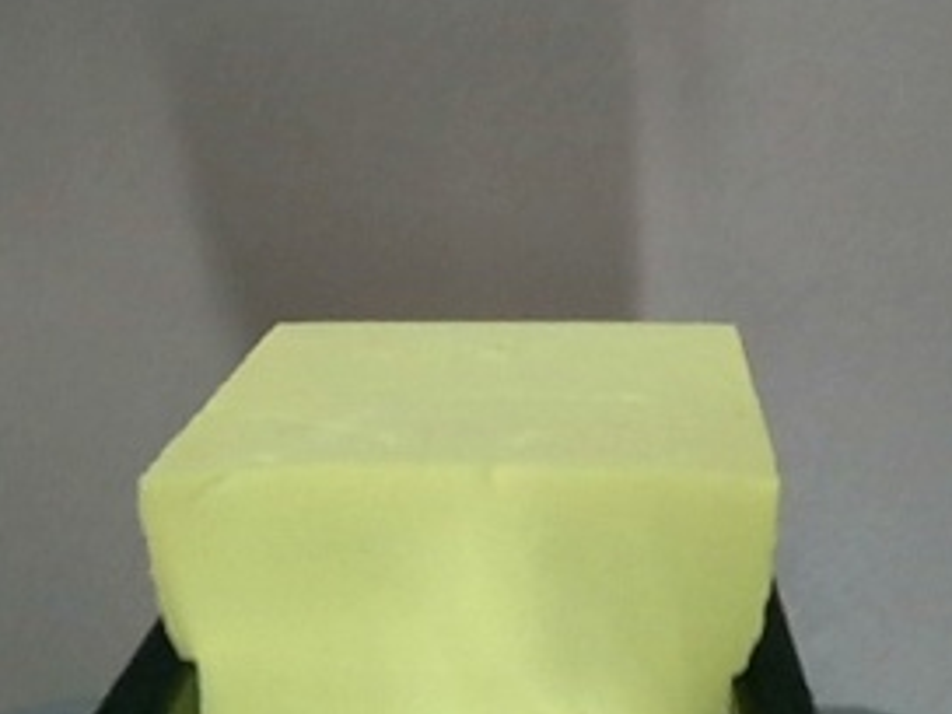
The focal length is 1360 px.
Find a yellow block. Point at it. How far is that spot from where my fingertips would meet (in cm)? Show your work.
Where the fingertips would meet: at (479, 685), depth ≈ 16.4 cm
Yellow block: at (463, 558), depth ≈ 13.1 cm
Ahead = object depth - fingertip depth = 13.1 - 16.4 = -3.3 cm
Right of the fingertips ≈ 0.1 cm
Down from the fingertips ≈ -2.5 cm
Total distance = sqrt(ahead^2 + right^2 + down^2) = sqrt((-3.3)^2 + 0.1^2 + (-2.5)^2) = 4.1 cm
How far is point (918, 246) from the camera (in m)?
0.239
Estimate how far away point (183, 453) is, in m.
0.134
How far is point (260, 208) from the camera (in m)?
0.234
